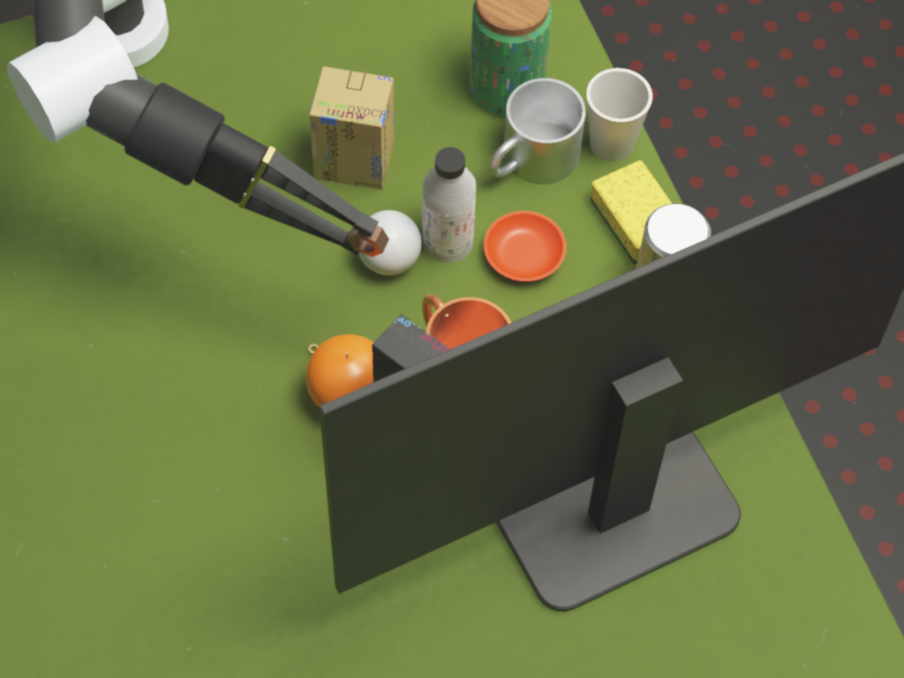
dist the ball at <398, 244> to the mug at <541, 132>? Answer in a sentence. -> The segment joining the ball at <398, 244> and the mug at <541, 132> has a length of 24 centimeters.
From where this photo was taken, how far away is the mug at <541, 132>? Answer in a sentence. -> In this image, the depth of the mug at <541, 132> is roughly 214 centimeters.
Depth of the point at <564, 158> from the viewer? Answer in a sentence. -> The point at <564, 158> appears at a camera distance of 208 centimeters.
